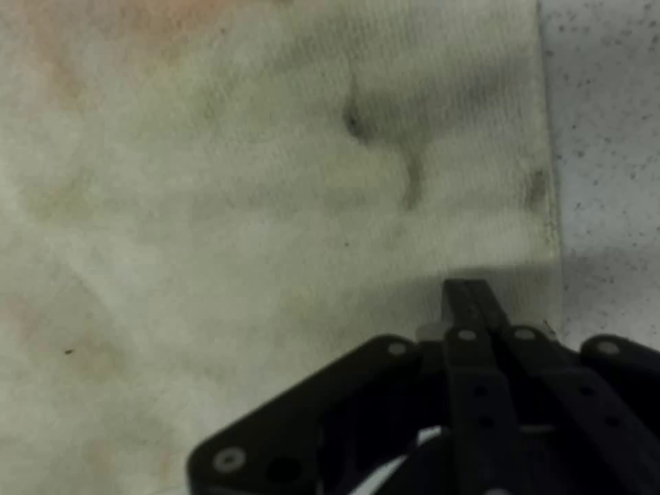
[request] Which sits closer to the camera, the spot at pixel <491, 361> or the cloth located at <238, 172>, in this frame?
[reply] spot at pixel <491, 361>
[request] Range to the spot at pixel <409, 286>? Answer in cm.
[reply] 18.6
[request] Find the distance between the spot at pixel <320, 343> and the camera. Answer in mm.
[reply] 199
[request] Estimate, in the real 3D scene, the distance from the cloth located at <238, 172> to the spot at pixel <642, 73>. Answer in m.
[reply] 0.131
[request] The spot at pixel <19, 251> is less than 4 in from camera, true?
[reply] no
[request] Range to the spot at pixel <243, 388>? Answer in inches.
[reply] 8.2
